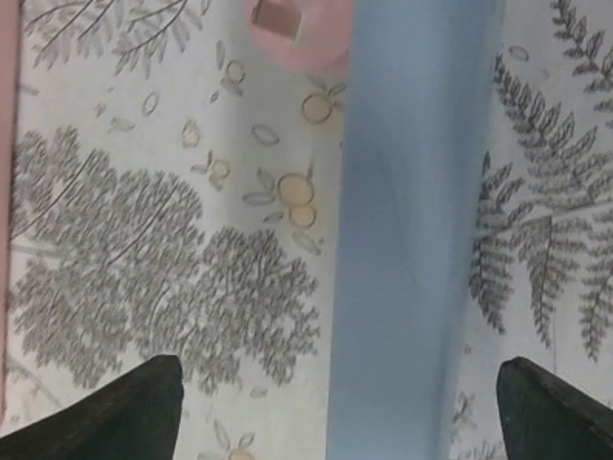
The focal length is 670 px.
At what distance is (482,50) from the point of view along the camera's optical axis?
13.5cm

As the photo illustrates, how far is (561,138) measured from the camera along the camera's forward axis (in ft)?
0.548

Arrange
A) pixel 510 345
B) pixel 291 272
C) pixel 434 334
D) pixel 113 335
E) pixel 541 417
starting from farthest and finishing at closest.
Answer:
pixel 113 335, pixel 291 272, pixel 510 345, pixel 434 334, pixel 541 417

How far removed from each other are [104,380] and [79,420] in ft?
0.460

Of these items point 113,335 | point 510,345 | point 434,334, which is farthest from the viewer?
point 113,335

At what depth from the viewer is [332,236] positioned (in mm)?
195

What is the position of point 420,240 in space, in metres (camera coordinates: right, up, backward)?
(0.024, -0.002, -0.141)

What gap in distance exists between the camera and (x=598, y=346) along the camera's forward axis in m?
0.173

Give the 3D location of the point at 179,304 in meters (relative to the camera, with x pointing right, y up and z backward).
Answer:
(-0.041, -0.025, -0.219)

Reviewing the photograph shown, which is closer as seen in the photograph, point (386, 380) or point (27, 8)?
point (386, 380)

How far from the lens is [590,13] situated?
0.160m

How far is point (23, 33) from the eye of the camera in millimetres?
220

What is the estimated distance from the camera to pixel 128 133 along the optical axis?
21.3 cm

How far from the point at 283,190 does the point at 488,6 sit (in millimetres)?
83

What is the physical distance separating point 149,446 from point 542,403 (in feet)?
0.241

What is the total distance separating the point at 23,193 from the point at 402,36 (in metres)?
0.153

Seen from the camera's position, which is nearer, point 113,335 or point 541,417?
point 541,417

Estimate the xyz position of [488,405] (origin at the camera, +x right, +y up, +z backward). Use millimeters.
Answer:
(53, -51, -187)

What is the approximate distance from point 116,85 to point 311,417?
11.9 centimetres

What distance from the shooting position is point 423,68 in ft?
0.439

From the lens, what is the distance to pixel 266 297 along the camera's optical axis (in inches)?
8.13

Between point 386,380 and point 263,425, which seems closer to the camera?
point 386,380

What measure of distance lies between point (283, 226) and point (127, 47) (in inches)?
2.79
